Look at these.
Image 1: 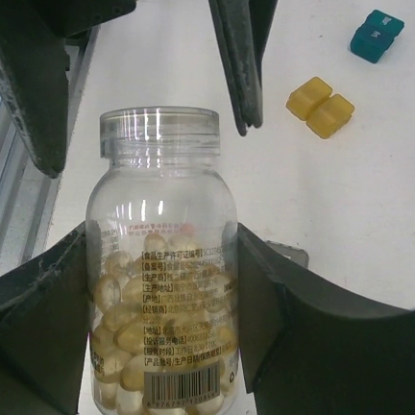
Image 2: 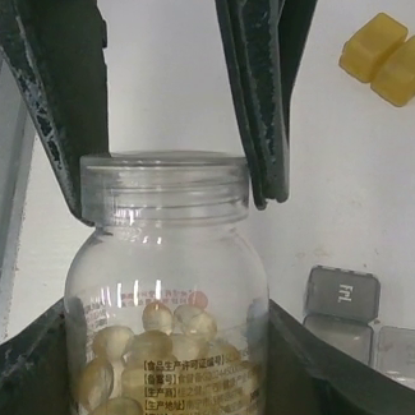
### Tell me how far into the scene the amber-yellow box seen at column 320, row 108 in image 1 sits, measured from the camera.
38.1 centimetres

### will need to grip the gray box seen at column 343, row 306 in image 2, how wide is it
2.7 centimetres

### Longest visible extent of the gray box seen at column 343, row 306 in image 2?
3.9 centimetres

